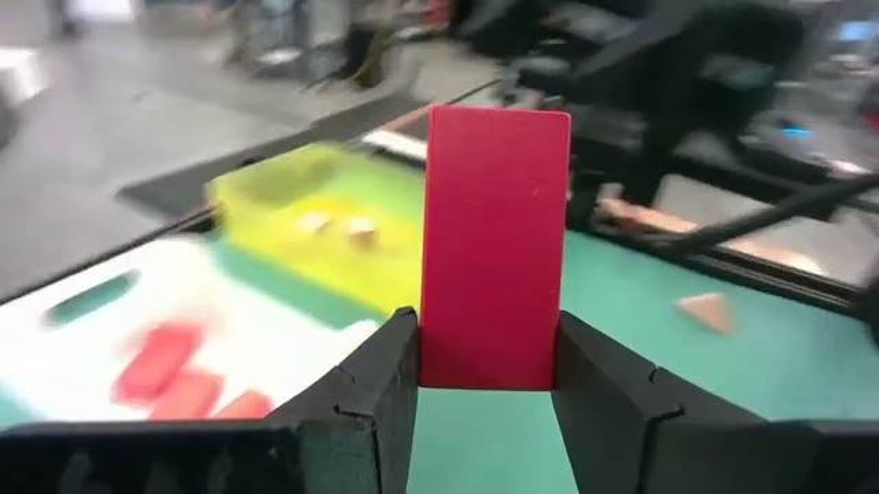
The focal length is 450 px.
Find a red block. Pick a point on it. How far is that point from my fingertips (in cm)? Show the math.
Where the fingertips would meet: pixel (484, 328), depth ~ 11.0 cm
Red block: pixel (499, 150), depth ~ 9.4 cm
Forward = object depth - fingertip depth = 9.4 - 11.0 = -1.6 cm
Right of the fingertips ~ 0.2 cm
Down from the fingertips ~ -4.0 cm
Straight-line distance = sqrt(forward**2 + right**2 + down**2) = sqrt((-1.6)**2 + 0.2**2 + (-4.0)**2) = 4.3 cm
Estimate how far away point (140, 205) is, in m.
2.093
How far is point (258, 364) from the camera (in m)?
0.345
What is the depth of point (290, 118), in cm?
334.0
